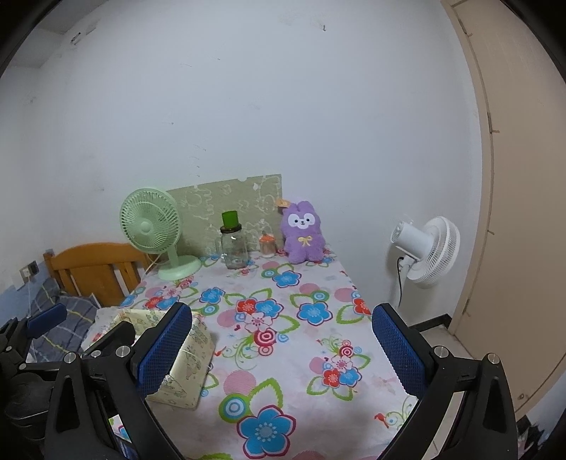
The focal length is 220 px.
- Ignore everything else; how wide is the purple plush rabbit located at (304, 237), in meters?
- roughly 0.124 m
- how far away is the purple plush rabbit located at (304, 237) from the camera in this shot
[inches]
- roughly 28.0 in
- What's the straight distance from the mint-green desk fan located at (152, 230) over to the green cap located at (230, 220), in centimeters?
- roughly 24.9 cm
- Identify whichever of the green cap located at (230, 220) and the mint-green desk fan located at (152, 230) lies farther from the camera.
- the green cap
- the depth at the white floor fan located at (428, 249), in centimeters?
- roughly 67.3 cm
